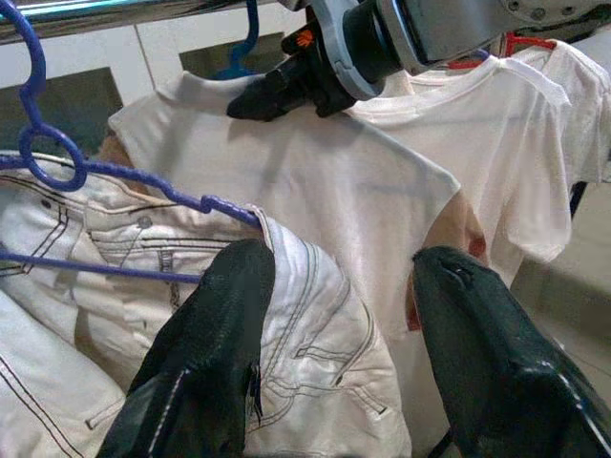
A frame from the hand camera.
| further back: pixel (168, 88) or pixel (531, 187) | pixel (531, 187) |
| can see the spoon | no |
